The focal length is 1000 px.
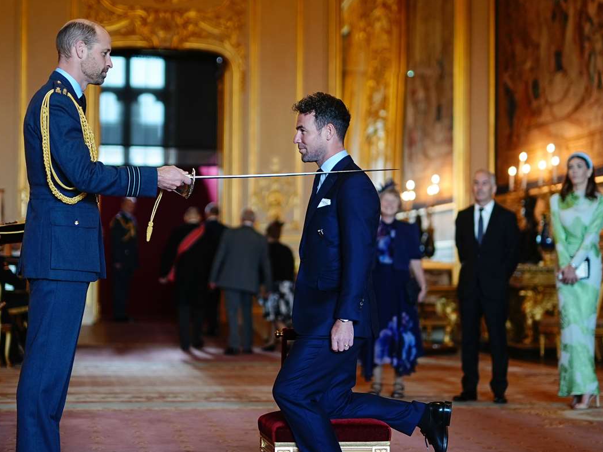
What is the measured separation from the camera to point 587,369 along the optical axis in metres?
6.25

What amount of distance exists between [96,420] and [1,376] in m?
2.47

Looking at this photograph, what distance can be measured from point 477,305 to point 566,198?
3.06ft

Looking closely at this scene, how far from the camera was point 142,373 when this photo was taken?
827 cm

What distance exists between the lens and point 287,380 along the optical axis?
3.47m

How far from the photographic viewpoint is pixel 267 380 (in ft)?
25.5

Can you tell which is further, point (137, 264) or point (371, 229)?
point (137, 264)

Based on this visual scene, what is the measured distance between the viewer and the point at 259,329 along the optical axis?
12.2m

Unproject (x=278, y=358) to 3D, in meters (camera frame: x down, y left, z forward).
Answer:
(1.31, 0.23, 9.87)

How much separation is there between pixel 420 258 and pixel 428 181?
6877 millimetres

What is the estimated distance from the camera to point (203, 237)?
10712mm

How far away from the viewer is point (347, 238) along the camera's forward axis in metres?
3.46

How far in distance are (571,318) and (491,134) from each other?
6806 millimetres

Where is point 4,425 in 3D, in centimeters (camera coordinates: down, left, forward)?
(106, 158, 524)

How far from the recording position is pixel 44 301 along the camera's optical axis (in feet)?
10.9

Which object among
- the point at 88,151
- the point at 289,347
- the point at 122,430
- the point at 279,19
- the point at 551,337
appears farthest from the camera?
the point at 279,19

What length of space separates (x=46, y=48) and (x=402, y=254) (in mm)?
6854

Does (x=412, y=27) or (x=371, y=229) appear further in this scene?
(x=412, y=27)

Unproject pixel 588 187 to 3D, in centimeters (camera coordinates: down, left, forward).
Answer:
(-24, -179, 630)

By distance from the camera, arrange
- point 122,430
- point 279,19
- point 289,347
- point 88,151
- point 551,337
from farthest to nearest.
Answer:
1. point 279,19
2. point 551,337
3. point 122,430
4. point 289,347
5. point 88,151

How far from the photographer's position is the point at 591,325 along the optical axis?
6.24m

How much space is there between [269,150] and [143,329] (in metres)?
2.80
